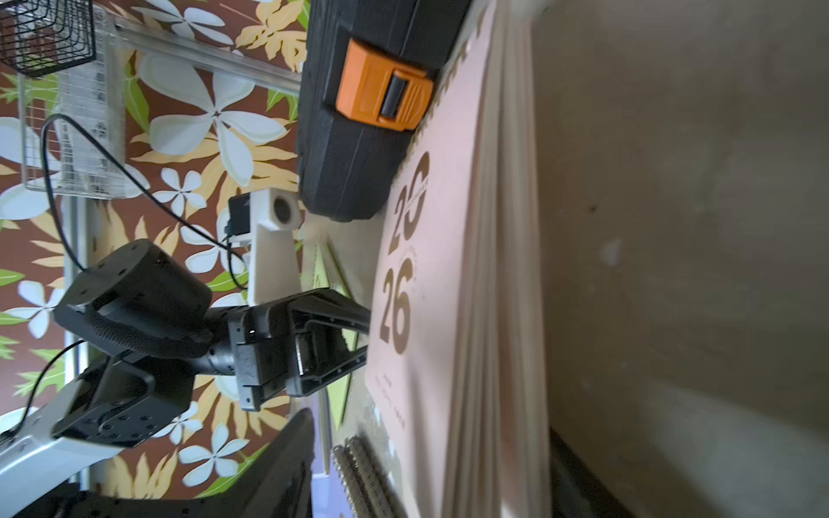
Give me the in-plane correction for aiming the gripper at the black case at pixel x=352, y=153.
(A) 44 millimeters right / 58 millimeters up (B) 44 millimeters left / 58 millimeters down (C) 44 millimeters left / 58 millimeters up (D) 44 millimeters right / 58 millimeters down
C
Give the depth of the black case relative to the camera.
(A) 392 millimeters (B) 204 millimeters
B
